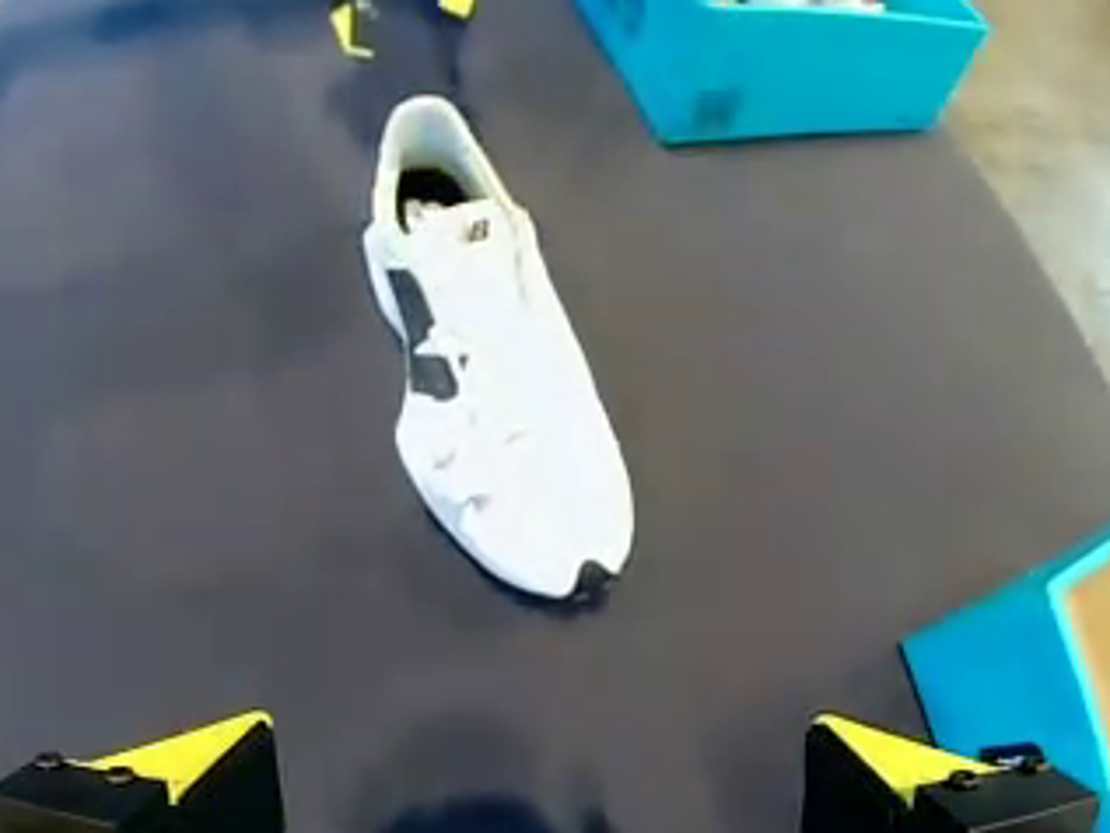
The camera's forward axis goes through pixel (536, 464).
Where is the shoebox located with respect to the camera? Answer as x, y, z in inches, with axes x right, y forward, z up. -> (5.0, 18.8, 11.3)
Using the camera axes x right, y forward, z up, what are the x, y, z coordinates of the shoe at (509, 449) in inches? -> (-0.7, 14.1, 0.2)
